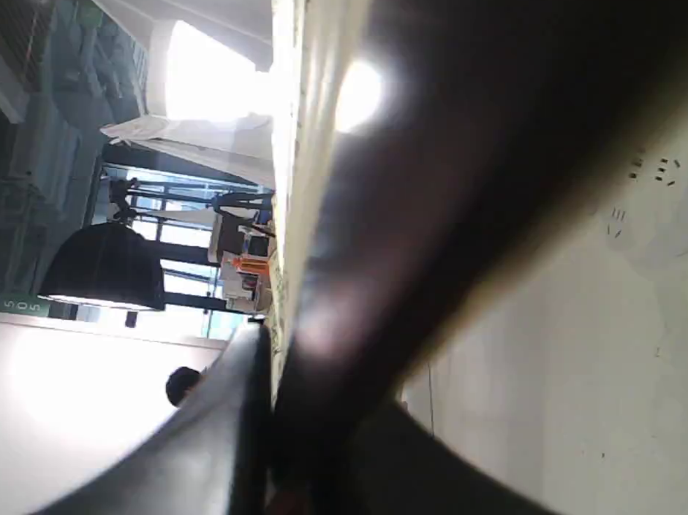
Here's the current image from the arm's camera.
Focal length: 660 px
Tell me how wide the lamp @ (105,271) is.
65.0 cm
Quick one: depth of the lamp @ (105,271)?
392.8 cm
